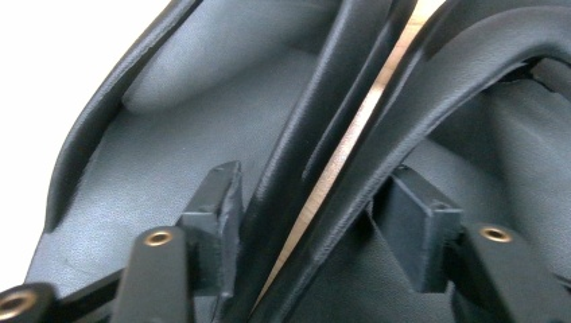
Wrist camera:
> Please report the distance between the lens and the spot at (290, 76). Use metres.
0.153 metres.
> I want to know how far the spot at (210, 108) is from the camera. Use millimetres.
151 millimetres.
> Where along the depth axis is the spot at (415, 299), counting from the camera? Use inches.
4.0 inches.
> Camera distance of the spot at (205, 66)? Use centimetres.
16.2 centimetres.
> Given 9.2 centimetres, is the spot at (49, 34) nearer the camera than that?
No.
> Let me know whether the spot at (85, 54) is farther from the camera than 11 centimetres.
Yes.
